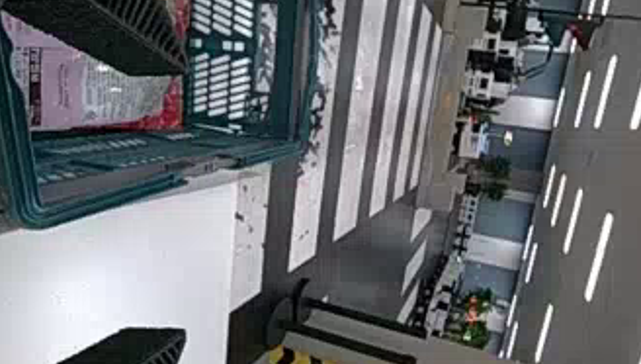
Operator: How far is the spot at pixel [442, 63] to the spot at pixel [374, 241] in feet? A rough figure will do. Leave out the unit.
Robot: 11
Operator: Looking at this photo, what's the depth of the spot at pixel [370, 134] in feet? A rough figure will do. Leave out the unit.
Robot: 12
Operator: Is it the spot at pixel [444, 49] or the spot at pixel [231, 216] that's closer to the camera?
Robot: spot at pixel [231, 216]
